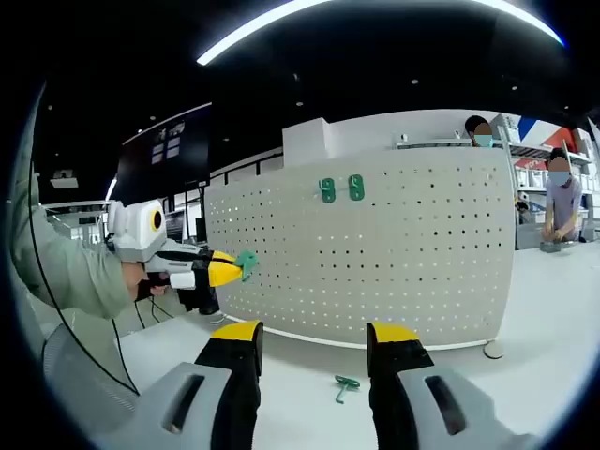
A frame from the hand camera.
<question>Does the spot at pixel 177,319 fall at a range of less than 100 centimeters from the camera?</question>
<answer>Yes</answer>
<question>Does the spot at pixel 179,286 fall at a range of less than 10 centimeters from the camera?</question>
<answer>No</answer>
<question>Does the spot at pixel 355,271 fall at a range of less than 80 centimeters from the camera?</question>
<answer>Yes</answer>
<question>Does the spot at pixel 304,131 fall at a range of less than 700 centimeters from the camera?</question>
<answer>Yes</answer>
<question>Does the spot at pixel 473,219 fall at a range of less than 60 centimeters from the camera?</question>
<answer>Yes</answer>
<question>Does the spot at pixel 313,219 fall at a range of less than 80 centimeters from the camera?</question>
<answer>Yes</answer>
